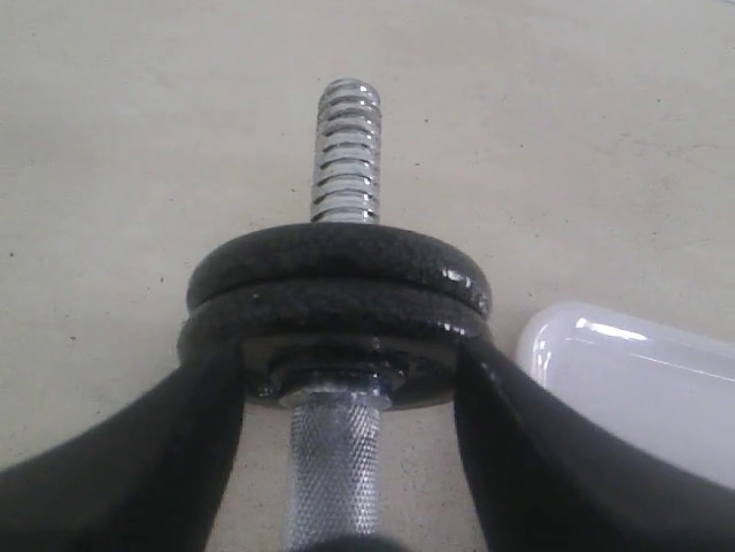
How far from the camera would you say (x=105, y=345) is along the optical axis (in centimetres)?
19.5

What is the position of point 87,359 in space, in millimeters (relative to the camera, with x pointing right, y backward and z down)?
(-94, -193, 37)

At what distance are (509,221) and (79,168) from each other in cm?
18.1

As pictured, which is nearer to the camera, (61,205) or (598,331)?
(61,205)

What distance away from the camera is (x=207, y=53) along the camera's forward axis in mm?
259

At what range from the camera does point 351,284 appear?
0.335ft

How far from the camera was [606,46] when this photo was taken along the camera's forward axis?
0.328m

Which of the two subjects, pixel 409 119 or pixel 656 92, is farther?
pixel 656 92

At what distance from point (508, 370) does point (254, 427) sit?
121 millimetres

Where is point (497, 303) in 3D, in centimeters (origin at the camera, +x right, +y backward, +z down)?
(5.6, -23.8, 2.2)

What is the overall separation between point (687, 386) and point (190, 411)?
8.90 inches

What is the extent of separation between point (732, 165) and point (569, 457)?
0.298 meters

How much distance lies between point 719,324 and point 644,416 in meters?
0.065

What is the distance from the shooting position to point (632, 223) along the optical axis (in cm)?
27.3

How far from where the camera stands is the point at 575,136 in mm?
290

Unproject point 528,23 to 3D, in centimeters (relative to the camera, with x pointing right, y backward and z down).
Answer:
(9.2, -32.1, -12.7)

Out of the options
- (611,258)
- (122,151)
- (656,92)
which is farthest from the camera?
(656,92)

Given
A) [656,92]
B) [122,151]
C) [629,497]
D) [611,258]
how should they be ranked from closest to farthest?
[629,497] → [122,151] → [611,258] → [656,92]

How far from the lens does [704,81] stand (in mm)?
335

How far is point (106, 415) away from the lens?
0.186 m

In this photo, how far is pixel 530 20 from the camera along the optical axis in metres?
0.322

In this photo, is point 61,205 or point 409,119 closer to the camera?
point 61,205

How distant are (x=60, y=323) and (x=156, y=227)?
4.7 cm
